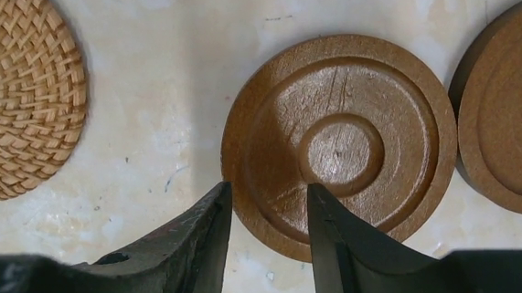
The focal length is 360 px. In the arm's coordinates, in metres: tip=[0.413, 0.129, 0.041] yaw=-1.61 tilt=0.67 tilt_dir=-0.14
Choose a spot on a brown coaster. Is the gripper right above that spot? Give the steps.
Brown coaster: at (345, 112)
Going straight down, the gripper lands at: (267, 178)
Error right in the picture ≈ 0.034 m
Error up in the picture ≈ 0.030 m
Picture right, in the arm's axes = (cos(yaw), sin(yaw)) = (cos(-1.61), sin(-1.61)) = (-0.039, -0.999)
Picture up, in the arm's axes = (-sin(yaw), cos(yaw)) = (0.999, -0.039)
Move = error right × picture right + error up × picture up = 0.034 × (-0.039, -0.999) + 0.030 × (0.999, -0.039) = (0.029, -0.035) m
Target = tip + move = (0.413, 0.129) + (0.029, -0.035) = (0.442, 0.094) m
Distance to move = √(0.029² + (-0.035)²) = 0.045 m
Lined up (within 0.02 m)? 0.045 ≥ 0.02, so no
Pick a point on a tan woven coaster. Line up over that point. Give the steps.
Tan woven coaster: at (36, 78)
Going straight down, the gripper lands at: (267, 178)
Error right in the picture ≈ -0.096 m
Error up in the picture ≈ 0.044 m
Picture right, in the arm's axes = (cos(yaw), sin(yaw)) = (cos(-1.61), sin(-1.61)) = (-0.039, -0.999)
Picture up, in the arm's axes = (-sin(yaw), cos(yaw)) = (0.999, -0.039)
Move = error right × picture right + error up × picture up = -0.096 × (-0.039, -0.999) + 0.044 × (0.999, -0.039) = (0.048, 0.094) m
Target = tip + move = (0.413, 0.129) + (0.048, 0.094) = (0.461, 0.223) m
Distance to move = √(0.048² + 0.094²) = 0.106 m
Lined up already (within 0.02 m)? 0.106 ≥ 0.02, so no
